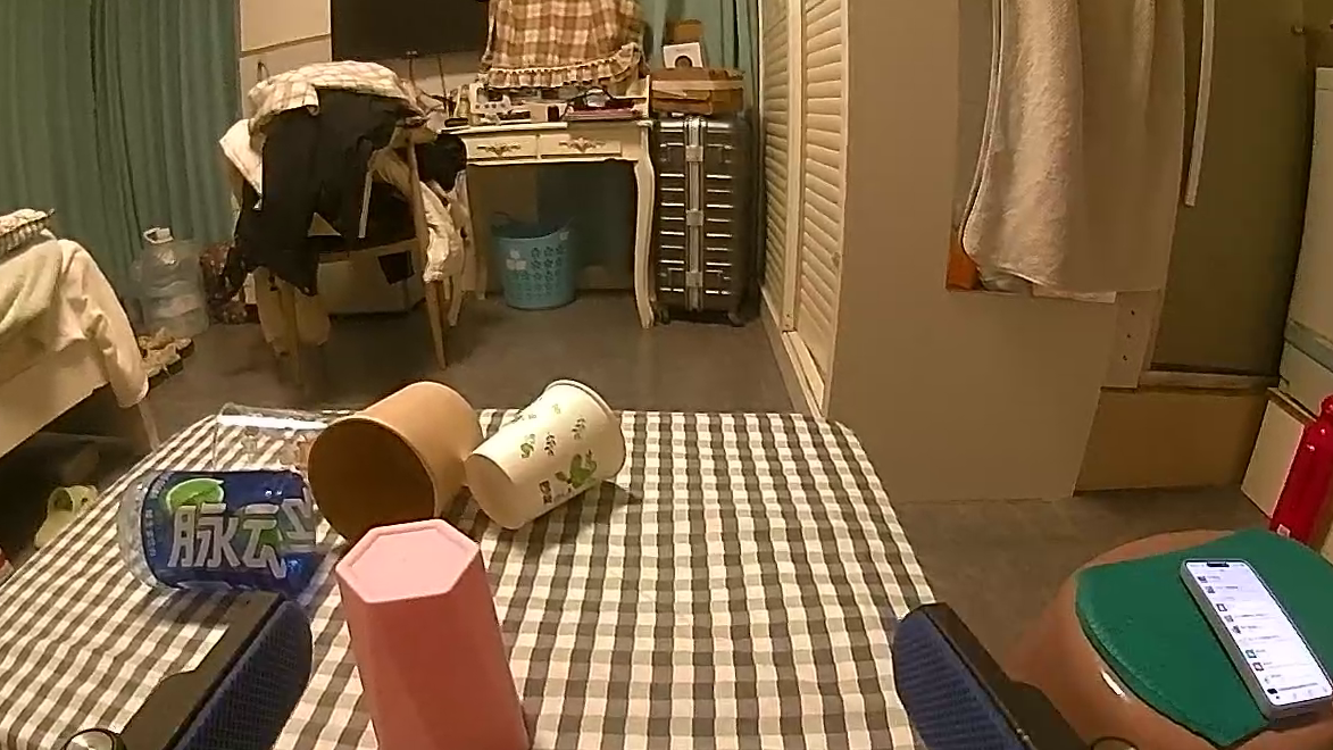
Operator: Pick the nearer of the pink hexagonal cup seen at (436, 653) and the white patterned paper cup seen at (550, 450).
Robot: pink hexagonal cup
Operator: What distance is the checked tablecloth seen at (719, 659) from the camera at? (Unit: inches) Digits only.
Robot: 12.2
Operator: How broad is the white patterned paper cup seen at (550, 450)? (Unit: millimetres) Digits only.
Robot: 61
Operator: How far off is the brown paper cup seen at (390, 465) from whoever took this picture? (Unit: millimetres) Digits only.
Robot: 438
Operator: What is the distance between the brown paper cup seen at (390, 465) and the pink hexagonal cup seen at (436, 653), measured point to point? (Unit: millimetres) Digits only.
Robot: 231
